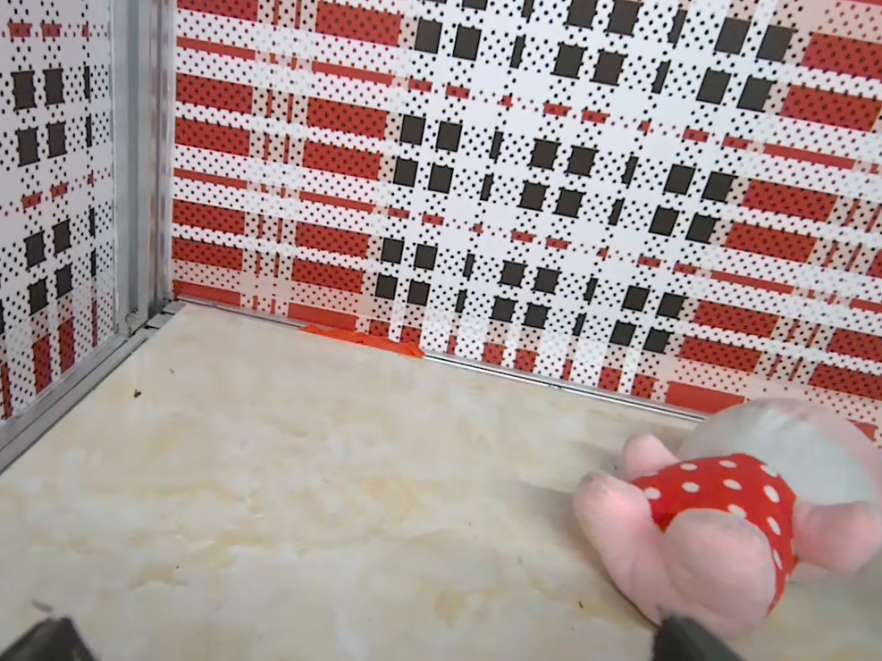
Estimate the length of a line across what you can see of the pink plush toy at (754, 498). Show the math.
Actual span ≈ 15.8 cm
Endpoints: (613, 579), (863, 436)
Span in pixels = √((863 - 613)² + (579 - 436)²) = 288 px
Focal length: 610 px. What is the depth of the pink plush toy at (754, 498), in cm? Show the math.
Distance from the camera = focal length × actual span / span in pixels = 610 × 15.8 / 288 = 33.5 cm
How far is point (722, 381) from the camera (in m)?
0.553
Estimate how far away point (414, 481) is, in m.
0.372
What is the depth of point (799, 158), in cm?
47.0
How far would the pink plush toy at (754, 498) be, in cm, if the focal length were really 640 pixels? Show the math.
Distance from the camera = focal length × actual span / span in pixels = 640 × 15.8 / 288 = 35.1 cm
